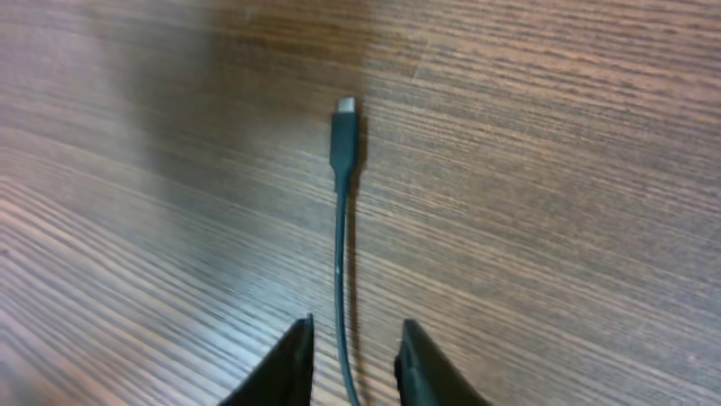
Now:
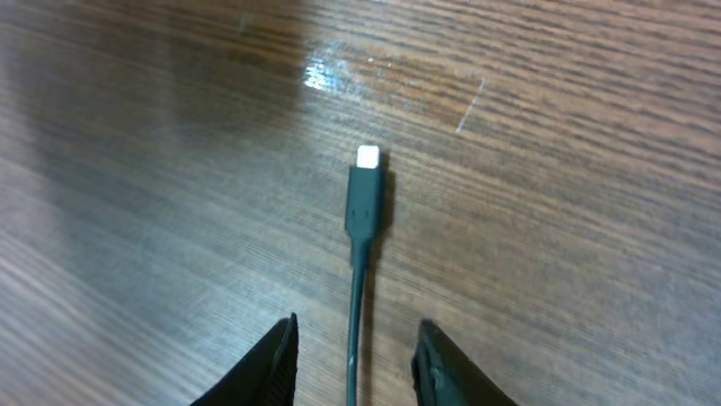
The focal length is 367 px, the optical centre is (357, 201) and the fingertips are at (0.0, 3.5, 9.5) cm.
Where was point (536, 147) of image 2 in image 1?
[472, 86]
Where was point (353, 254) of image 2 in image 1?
[336, 183]
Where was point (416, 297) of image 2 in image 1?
[388, 216]
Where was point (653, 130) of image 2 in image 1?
[555, 65]
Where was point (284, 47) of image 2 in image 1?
[280, 30]
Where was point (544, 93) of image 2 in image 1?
[474, 45]
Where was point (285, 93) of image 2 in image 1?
[282, 64]
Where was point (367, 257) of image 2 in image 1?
[348, 185]
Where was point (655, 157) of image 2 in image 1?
[558, 85]
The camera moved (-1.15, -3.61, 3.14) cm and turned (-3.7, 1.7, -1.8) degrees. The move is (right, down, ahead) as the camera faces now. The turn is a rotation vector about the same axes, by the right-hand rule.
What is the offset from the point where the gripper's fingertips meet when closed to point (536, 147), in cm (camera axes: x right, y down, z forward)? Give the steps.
Match in image 1: (472, 86)
Lens distortion: small
With the camera's turn undone = (472, 86) rotated by (3.7, -1.7, 1.8) degrees = (467, 64)
Shift in y = 64 − 147 = -83 px
Pixels from centre = 64 − 201 = -137 px
Depth = (focal length × move down − pixels from centre × move ahead) / shift = (367 × (-3.61) − (-137) × 3.14) / (-83) = (-1324.87 − (-430.18)) / (-83) = -894.69 / (-83) = 10.8 cm
Right of the camera = (x − centre x) × depth / focal length = (536 − 357) × 10.8 / 367 = 5.3 cm
Down from the camera = (y − centre y) × depth / focal length = (147 − 201) × 10.8 / 367 = -1.6 cm
From the fingertips = (right, down, depth) − fingertips = (5.3, -1.6, 10.8) − (0.0, 3.5, 9.5) = (5.3, -5.1, 1.3) cm
Would closing now pinch that exact spot? no
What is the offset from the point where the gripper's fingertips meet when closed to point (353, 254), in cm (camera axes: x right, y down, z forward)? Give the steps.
Match in image 1: (336, 183)
Lens distortion: small
With the camera's turn undone = (336, 183) rotated by (3.7, -1.7, 1.8) degrees = (326, 158)
Shift in y = 158 − 254 = -96 px
Pixels from centre = 158 − 201 = -43 px
Depth = (focal length × move down − pixels from centre × move ahead) / shift = (367 × (-3.61) − (-43) × 3.14) / (-96) = (-1324.87 − (-135.02)) / (-96) = -1189.85 / (-96) = 12.4 cm
Right of the camera = (x − centre x) × depth / focal length = (353 − 357) × 12.4 / 367 = -0.1 cm
Down from the camera = (y − centre y) × depth / focal length = (254 − 201) × 12.4 / 367 = 1.8 cm
From the fingertips = (right, down, depth) − fingertips = (-0.1, 1.8, 12.4) − (0.0, 3.5, 9.5) = (-0.1, -1.7, 2.9) cm
Would closing now pinch that exact spot? no
